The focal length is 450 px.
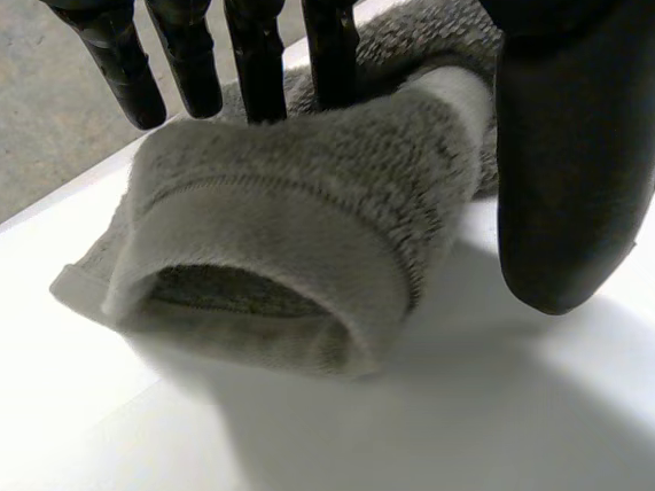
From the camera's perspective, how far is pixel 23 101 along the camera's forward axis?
556 mm

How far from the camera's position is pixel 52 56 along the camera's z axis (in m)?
0.55

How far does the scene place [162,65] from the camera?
1.982 ft

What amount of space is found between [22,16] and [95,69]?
0.288 ft

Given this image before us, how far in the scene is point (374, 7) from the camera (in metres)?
0.63

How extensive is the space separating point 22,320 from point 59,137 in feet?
1.35

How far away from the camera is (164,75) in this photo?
2.000 feet

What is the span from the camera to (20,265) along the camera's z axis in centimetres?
33.9

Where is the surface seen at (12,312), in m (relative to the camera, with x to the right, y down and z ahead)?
(-0.190, 0.040, 0.273)

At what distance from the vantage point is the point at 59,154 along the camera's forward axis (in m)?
0.59

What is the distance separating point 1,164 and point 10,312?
1.285 feet

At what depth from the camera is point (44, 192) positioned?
1.960 ft

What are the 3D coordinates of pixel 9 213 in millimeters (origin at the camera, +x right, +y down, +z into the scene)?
(-412, -41, 588)

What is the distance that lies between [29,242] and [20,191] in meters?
0.27

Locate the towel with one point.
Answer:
(291,217)
